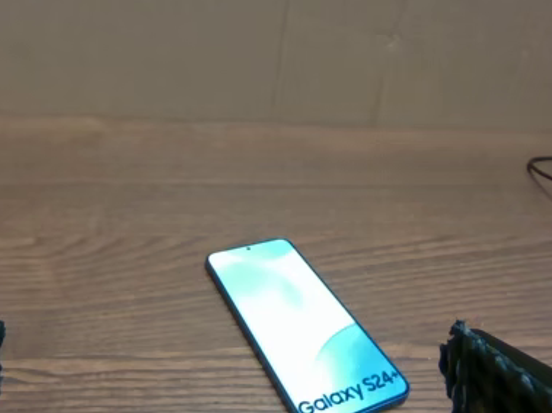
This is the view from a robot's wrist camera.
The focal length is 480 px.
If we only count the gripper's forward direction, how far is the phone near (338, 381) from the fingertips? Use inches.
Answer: approximately 5.0 in
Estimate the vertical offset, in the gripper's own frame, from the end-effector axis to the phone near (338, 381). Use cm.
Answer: down: 15.7 cm
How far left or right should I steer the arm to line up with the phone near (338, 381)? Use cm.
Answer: right: 6.6 cm
